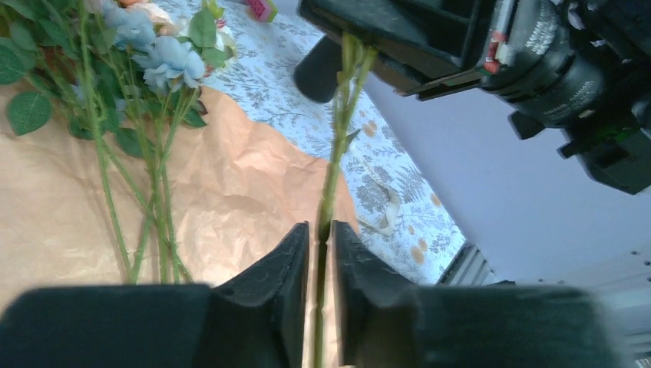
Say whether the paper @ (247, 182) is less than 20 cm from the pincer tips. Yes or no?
no
